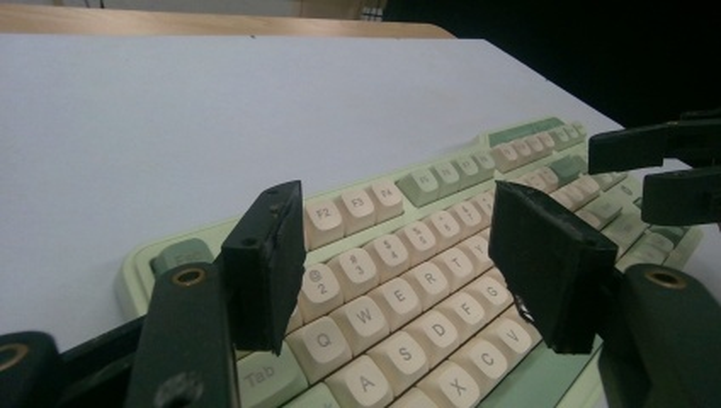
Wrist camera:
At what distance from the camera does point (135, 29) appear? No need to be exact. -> 12 inches
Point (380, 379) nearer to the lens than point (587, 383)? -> Yes
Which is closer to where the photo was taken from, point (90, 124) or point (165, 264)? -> Point (165, 264)
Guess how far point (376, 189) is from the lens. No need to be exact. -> 7 inches
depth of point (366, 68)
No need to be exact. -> 15 inches
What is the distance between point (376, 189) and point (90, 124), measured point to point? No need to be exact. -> 7 inches
